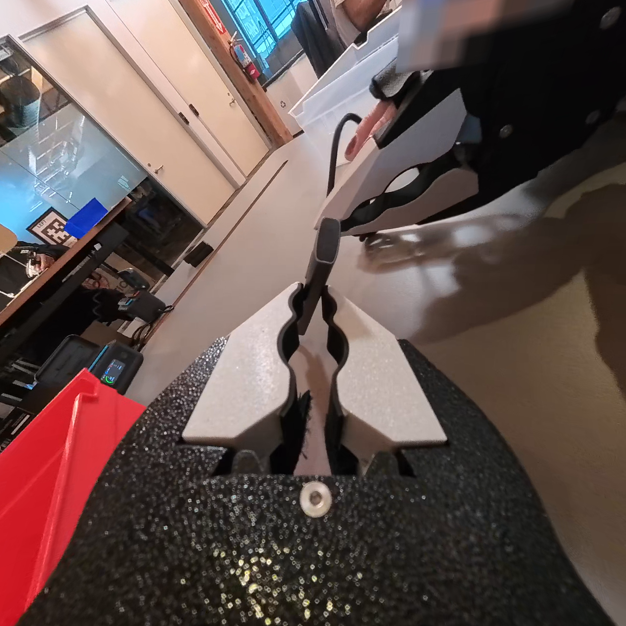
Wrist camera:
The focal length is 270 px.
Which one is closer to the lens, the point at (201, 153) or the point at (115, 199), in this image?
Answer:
the point at (115, 199)
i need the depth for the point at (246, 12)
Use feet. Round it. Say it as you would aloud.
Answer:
thirteen feet
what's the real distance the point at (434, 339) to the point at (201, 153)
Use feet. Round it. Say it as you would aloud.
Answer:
sixteen feet
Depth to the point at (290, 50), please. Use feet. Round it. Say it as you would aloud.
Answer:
thirteen feet
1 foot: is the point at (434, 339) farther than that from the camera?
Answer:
no
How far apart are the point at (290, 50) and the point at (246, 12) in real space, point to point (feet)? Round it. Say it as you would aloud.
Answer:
three feet
